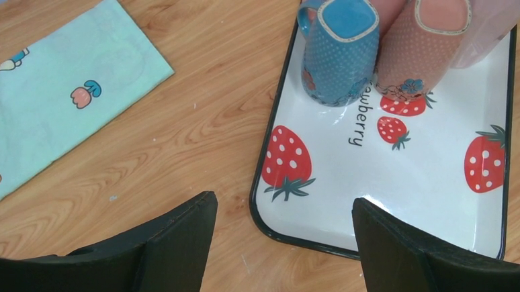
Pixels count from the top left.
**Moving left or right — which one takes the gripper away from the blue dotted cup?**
left

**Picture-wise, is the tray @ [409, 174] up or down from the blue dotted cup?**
down

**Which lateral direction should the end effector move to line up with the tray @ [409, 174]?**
right

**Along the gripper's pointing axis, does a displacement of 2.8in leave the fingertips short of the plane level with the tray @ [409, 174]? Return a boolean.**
true

